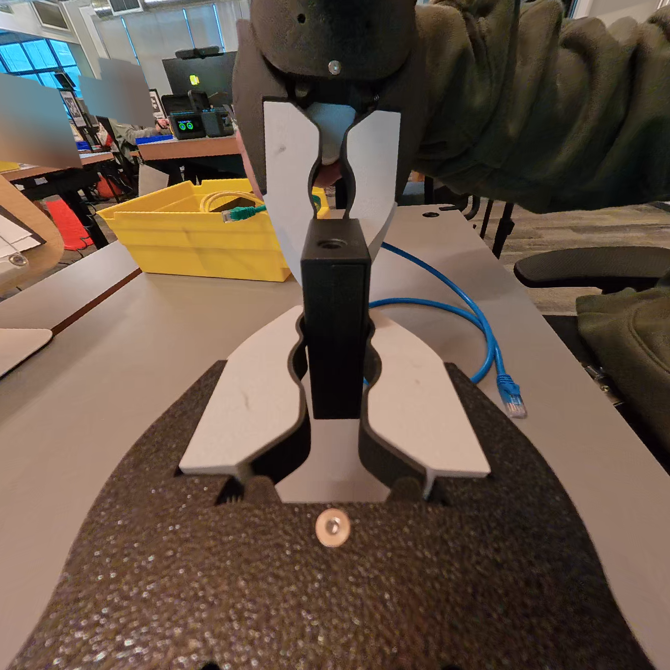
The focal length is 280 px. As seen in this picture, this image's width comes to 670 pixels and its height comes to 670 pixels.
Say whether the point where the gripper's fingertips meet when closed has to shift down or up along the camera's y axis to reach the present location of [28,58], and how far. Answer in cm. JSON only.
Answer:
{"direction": "up", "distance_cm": 485.7}

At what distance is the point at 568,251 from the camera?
0.44 meters

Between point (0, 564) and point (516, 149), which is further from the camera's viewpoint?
point (516, 149)

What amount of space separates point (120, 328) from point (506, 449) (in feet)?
1.40

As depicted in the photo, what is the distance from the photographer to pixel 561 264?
1.362ft

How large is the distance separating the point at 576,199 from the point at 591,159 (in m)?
0.04

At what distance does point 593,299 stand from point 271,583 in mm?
419

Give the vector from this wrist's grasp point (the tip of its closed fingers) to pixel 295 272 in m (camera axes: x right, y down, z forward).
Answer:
(-0.021, -0.024, 0.011)

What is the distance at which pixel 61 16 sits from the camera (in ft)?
16.25

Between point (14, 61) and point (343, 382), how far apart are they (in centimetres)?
881.0

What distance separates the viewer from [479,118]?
205 mm

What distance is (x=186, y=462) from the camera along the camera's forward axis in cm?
6.3

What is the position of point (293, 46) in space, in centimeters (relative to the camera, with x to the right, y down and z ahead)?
(-1.9, -12.9, 12.6)

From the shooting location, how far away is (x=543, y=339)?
280 mm

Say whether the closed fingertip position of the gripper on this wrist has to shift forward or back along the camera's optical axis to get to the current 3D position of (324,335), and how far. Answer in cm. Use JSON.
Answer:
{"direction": "back", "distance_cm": 3.3}

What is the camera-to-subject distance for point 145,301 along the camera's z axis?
40.7 cm

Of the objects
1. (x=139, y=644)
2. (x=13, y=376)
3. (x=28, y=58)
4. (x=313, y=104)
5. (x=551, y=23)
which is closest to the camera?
(x=139, y=644)

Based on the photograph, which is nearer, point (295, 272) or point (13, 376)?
point (295, 272)

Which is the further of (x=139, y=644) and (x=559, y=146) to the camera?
(x=559, y=146)

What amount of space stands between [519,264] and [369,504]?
1.647 feet

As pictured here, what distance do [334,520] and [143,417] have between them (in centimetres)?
25.8

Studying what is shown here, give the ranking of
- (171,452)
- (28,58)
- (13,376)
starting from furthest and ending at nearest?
(28,58) > (13,376) > (171,452)

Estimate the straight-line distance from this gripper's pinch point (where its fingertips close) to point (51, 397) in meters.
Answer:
0.31

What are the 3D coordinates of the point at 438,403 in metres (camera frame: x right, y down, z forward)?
(0.029, 0.019, 0.078)

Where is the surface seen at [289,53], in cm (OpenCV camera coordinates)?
(-2.0, -12.6, 12.6)

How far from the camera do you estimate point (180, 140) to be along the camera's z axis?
674mm

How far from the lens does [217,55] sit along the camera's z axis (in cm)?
475.3
